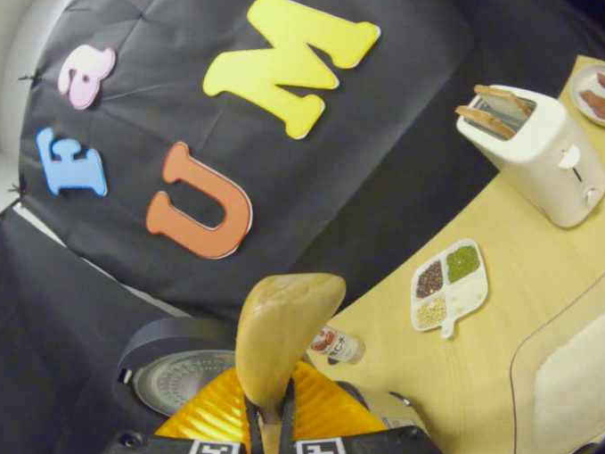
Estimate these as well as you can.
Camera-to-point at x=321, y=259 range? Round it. roughly 70 centimeters
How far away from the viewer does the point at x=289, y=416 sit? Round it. roughly 8 centimeters
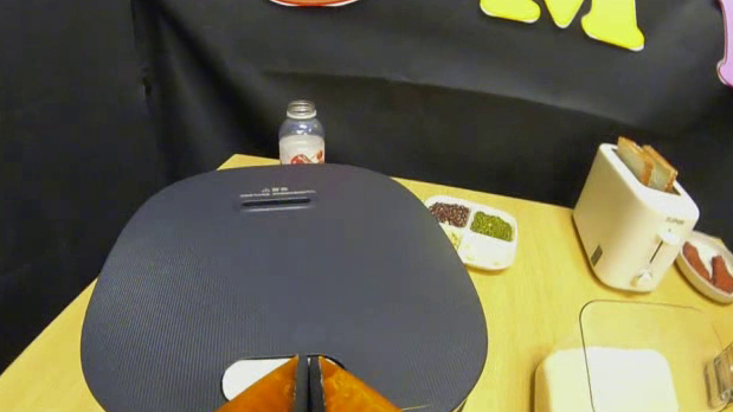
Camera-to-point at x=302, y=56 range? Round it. roughly 64 centimeters
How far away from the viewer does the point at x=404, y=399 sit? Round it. roughly 15 centimeters
